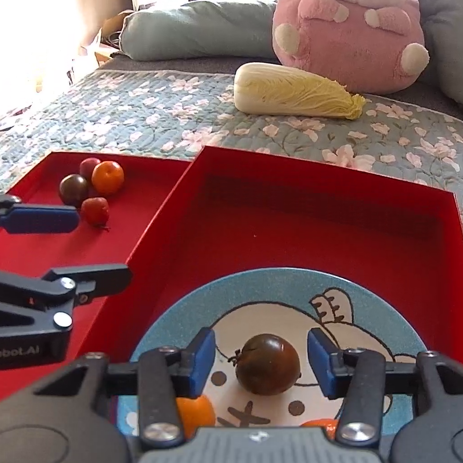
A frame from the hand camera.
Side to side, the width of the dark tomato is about 4.1 cm.
